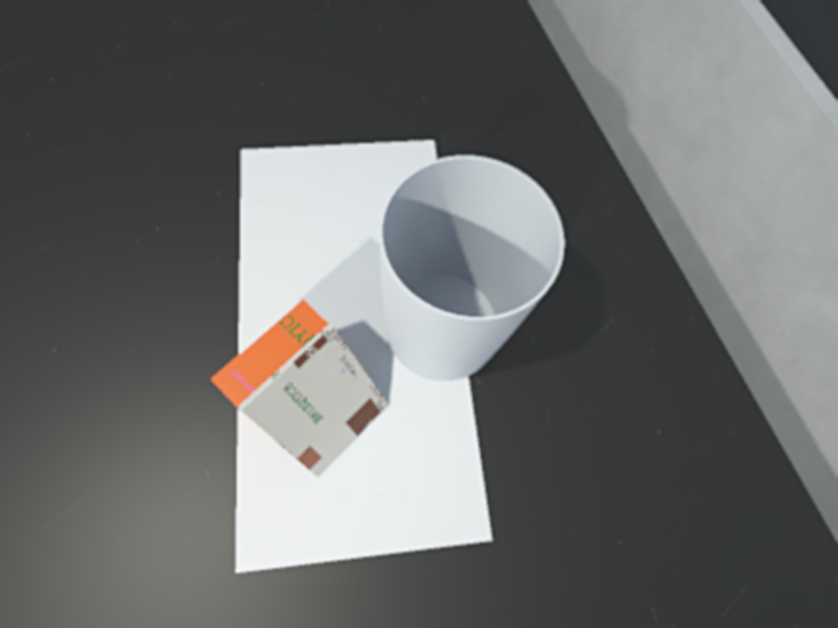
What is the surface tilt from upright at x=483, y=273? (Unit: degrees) 2
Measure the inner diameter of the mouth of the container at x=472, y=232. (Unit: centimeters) 11.1
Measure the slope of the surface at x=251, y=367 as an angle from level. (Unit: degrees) 0
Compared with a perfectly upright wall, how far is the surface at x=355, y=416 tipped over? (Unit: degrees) 30
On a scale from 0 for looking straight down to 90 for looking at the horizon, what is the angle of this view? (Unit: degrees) 20
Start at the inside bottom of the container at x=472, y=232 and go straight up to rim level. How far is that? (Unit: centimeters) 17.5
